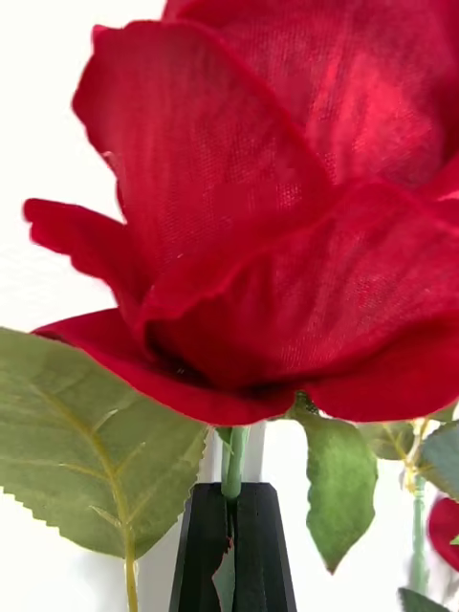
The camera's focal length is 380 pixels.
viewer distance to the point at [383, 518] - 18.7 centimetres.
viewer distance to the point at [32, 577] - 10.9 centimetres.
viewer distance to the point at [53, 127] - 10.5 centimetres.
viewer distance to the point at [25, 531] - 10.6 centimetres.
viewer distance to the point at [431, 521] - 20.6 centimetres.
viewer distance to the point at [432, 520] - 20.6 centimetres.
